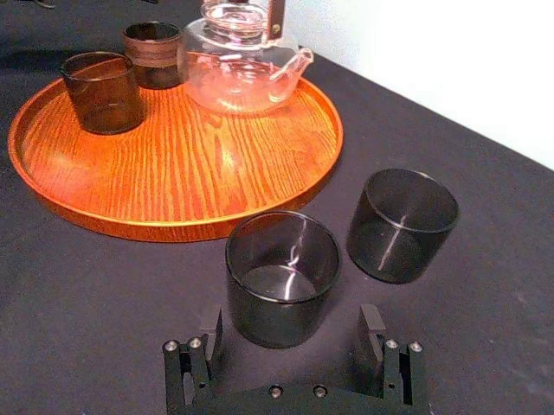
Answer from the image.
The depth offset of the spot at [528, 77] relative to the spot at [255, 361] is 162 mm.
The round wooden tray near [174, 173] appears at a camera distance of 311 mm.
The actual distance between the round wooden tray near [174, 173] and the spot at [436, 358] is close to 252 mm.
From the lens, the spot at [436, 358] is about 211 mm away.
In terms of distance to the camera, between the spot at [80, 201] and the spot at [176, 141] the larger belongs to the spot at [176, 141].
For the spot at [184, 285] versus the spot at [485, 225], closer to the camera is the spot at [184, 285].
The actual distance between the spot at [80, 201] and the spot at [255, 361] is close to 192 mm.
